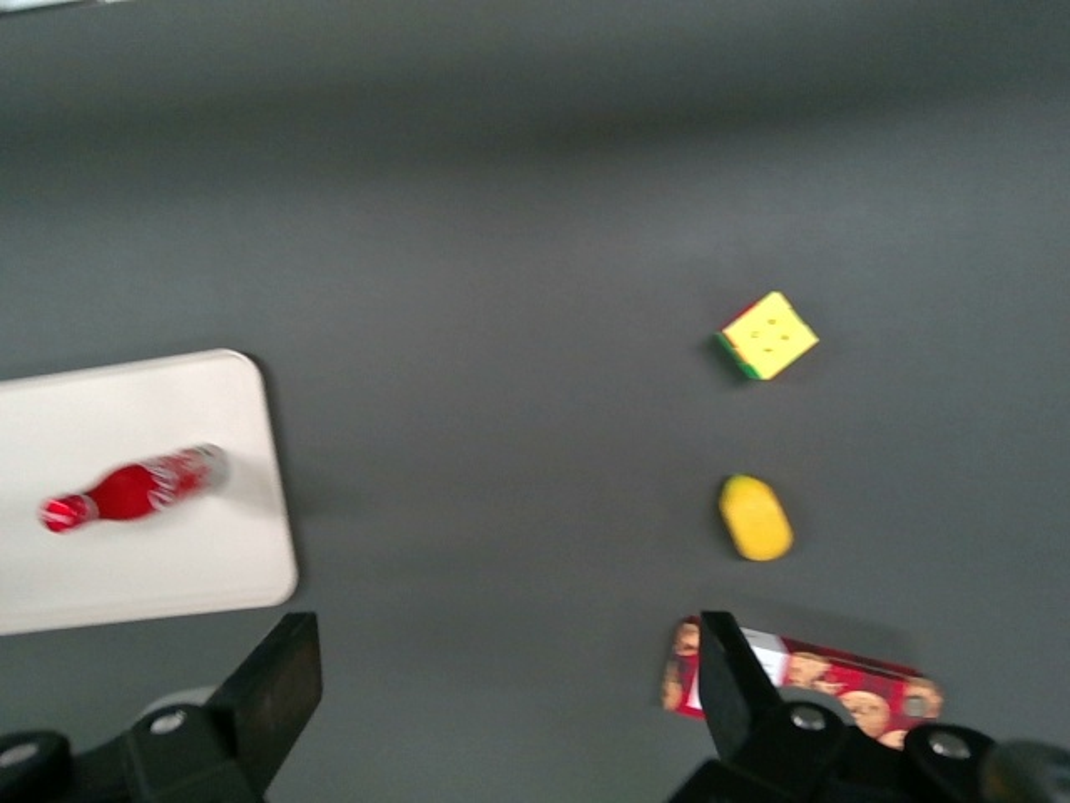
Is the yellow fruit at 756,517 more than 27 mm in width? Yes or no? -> Yes
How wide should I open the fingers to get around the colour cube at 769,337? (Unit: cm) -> It measures about 7 cm.
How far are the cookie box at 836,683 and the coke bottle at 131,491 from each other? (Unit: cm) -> The distance is about 63 cm.
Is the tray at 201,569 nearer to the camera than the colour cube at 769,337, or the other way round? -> That would be the colour cube.
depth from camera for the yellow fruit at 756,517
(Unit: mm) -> 574 mm, roughly.
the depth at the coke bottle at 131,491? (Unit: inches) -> I'd say 20 in.
